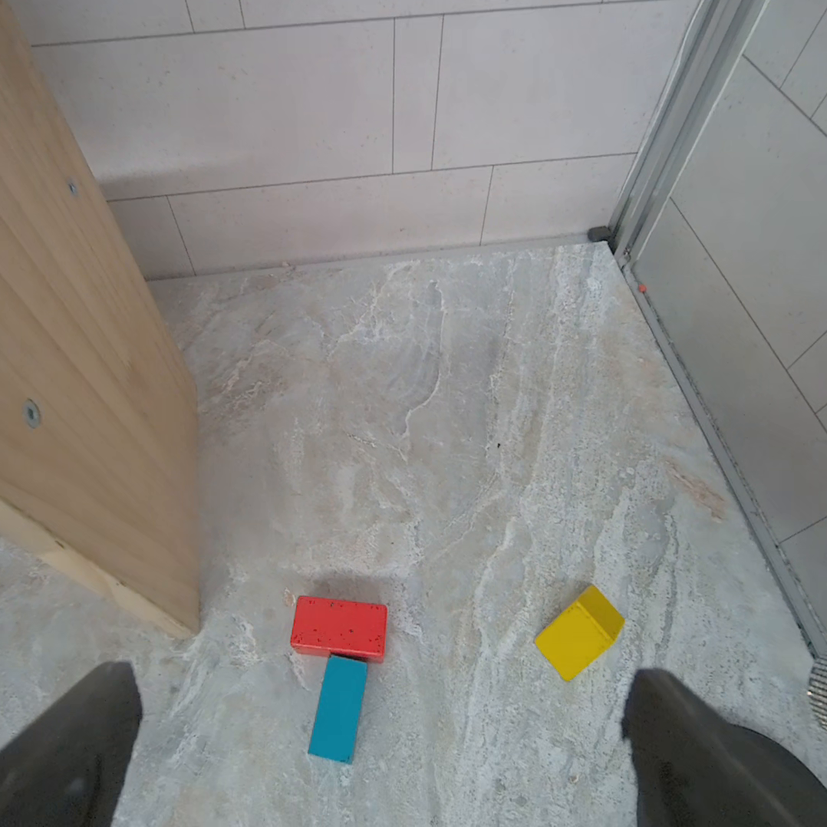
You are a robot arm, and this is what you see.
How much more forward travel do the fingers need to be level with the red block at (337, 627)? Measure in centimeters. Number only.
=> 16.4
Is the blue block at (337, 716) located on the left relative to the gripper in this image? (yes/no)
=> yes
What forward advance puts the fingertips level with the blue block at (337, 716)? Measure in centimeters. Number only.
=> 12.7
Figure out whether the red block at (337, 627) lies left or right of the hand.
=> left
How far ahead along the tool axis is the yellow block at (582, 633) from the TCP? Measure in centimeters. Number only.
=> 16.5
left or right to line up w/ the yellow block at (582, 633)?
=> right
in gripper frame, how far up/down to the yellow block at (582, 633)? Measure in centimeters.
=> down: 18.6
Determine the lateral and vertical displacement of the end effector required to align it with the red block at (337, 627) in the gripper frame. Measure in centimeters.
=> left: 3.0; down: 18.1
